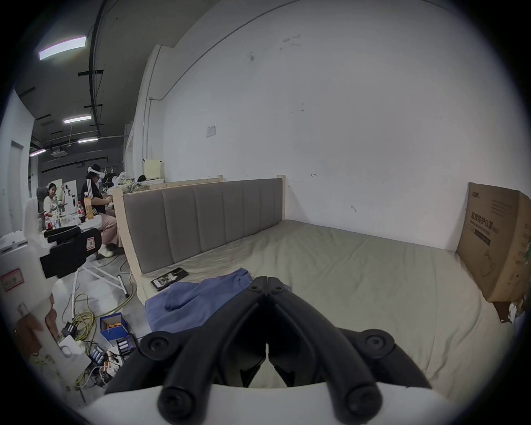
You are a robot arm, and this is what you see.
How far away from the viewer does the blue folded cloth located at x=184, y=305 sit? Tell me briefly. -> Approximately 0.385 metres.
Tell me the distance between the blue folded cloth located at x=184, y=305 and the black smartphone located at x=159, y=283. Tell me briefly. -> Just about 0.180 metres.
